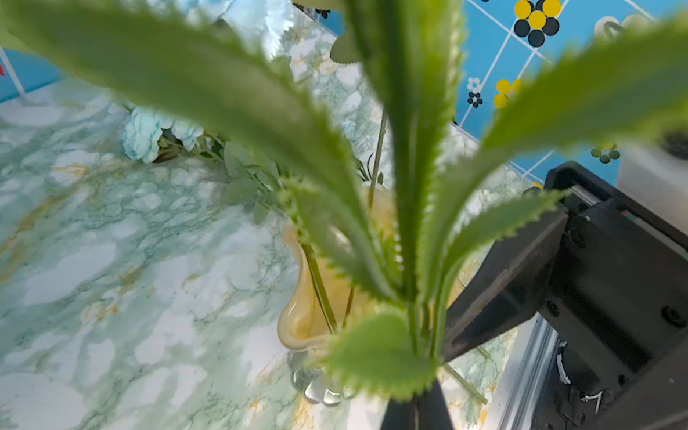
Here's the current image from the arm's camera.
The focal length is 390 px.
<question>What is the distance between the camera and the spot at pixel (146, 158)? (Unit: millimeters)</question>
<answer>552mm</answer>
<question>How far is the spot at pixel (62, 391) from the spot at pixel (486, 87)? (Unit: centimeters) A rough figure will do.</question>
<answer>71cm</answer>
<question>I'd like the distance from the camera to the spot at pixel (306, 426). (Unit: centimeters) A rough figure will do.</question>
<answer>44cm</answer>
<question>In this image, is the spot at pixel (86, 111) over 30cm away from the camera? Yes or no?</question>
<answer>yes</answer>
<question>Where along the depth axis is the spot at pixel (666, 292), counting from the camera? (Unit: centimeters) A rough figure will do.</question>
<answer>12cm</answer>
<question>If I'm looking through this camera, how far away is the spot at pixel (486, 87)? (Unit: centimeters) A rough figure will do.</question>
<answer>70cm</answer>
